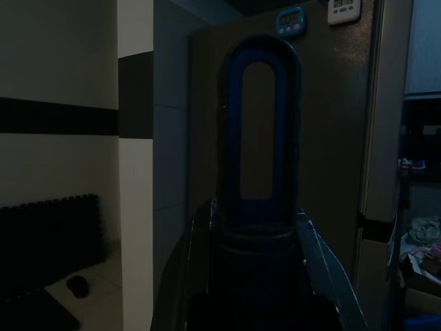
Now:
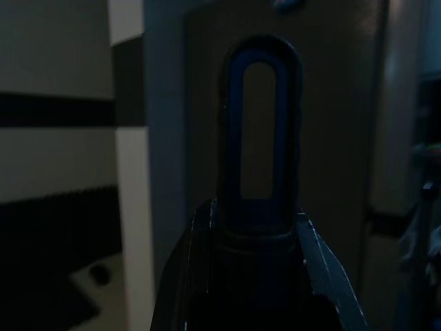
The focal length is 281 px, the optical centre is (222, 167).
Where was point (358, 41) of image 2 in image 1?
[353, 70]
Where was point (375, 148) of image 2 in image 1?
[367, 163]
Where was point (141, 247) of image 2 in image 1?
[141, 254]
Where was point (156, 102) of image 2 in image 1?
[162, 114]
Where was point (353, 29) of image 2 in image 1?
[349, 60]
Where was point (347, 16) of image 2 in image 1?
[344, 48]
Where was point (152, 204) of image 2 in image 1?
[154, 212]
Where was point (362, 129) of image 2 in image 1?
[356, 146]
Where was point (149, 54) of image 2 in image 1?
[157, 69]
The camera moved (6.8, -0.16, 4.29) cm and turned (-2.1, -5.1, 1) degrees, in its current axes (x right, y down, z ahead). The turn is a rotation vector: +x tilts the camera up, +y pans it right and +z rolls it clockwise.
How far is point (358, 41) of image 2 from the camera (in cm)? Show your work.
Match in image 1: (353, 70)
Lens distortion: small
Without the rotation = (353, 70) rotated by (2.1, 5.1, -1) degrees = (385, 51)
Disparity in x = 385 - 358 = 27 px
Pixels from centre = 385 - 222 = 163 px
Depth = (focal length × move right - pixels from centre × move ahead) / disparity = (281 × 6.8 - 163 × 4.29) / 27 = (1910.8 - 699.27) / 27 = 1211.53 / 27 = 44.9 cm
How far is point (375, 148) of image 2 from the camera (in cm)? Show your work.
Match in image 1: (367, 163)
Lens distortion: small
Without the rotation = (367, 163) rotated by (2.1, 5.1, -1) degrees = (400, 149)
Disparity in x = 400 - 375 = 25 px
Pixels from centre = 400 - 222 = 178 px
Depth = (focal length × move right - pixels from centre × move ahead) / disparity = (281 × 6.8 - 178 × 4.29) / 25 = (1910.8 - 763.62) / 25 = 1147.18 / 25 = 45.9 cm
